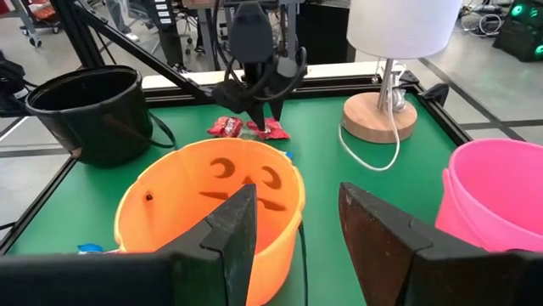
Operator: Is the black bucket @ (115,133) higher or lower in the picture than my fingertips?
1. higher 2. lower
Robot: 1. higher
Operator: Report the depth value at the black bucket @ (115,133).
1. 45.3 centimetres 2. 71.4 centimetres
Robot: 1. 45.3 centimetres
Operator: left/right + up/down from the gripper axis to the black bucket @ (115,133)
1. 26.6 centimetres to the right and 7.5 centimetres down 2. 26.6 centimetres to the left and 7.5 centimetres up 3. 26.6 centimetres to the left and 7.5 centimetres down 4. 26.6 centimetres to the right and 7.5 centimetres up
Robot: 3. 26.6 centimetres to the left and 7.5 centimetres down
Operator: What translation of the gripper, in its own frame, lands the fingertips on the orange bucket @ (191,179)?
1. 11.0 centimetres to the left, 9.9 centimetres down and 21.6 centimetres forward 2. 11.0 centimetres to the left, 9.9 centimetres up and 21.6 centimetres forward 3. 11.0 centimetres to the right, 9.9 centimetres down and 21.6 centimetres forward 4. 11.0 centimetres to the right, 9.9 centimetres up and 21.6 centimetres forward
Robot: 1. 11.0 centimetres to the left, 9.9 centimetres down and 21.6 centimetres forward
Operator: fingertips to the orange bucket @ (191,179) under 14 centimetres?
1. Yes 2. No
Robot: 2. No
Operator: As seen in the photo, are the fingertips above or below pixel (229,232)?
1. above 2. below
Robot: 1. above
